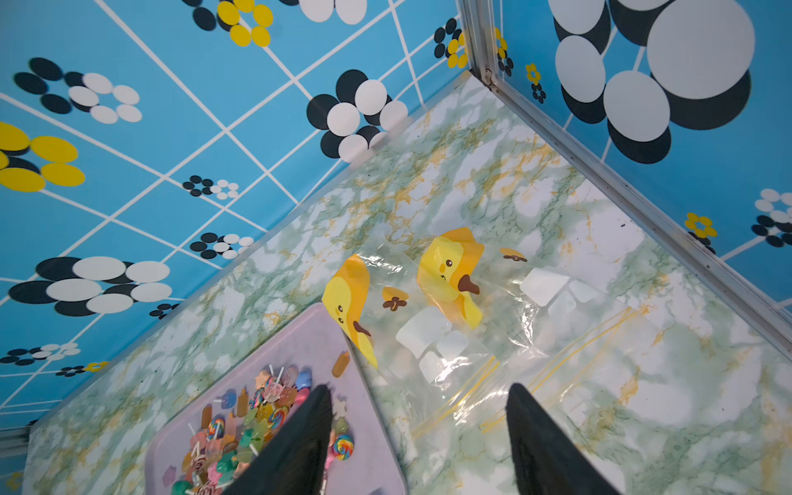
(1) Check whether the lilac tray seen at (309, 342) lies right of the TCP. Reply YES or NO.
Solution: NO.
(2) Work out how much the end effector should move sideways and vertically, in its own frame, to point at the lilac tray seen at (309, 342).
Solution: Left 0.148 m, down 0.208 m.
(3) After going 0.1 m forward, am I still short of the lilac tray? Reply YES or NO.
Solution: YES.
